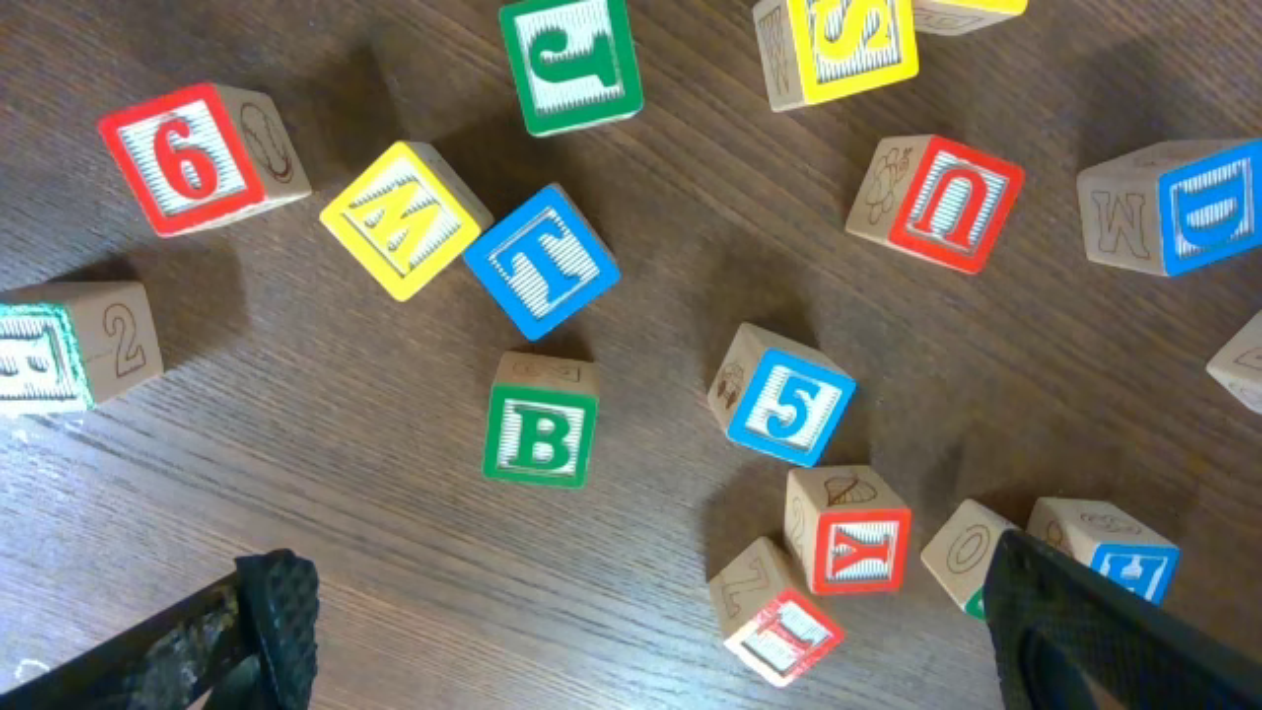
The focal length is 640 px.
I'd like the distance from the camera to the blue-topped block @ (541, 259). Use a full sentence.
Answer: The depth of the blue-topped block @ (541, 259) is 6.6 in.
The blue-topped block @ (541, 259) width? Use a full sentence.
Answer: From the image, the width of the blue-topped block @ (541, 259) is estimated at 1.2 in.
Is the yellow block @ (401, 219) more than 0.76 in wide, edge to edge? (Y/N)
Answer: Y
